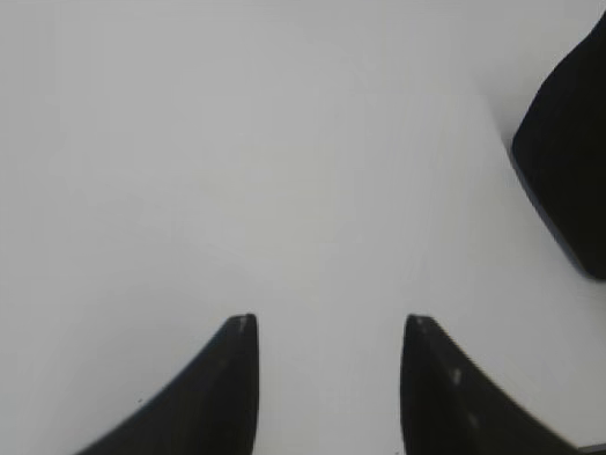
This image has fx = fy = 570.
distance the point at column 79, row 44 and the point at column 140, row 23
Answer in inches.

It comes to 2.5 in.

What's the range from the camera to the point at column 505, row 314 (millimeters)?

It's 363 mm away.

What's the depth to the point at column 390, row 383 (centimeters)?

The depth is 33.0 cm.

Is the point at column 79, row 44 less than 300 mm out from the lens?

no

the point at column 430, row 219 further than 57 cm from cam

no

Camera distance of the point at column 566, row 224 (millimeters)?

Around 404 mm.

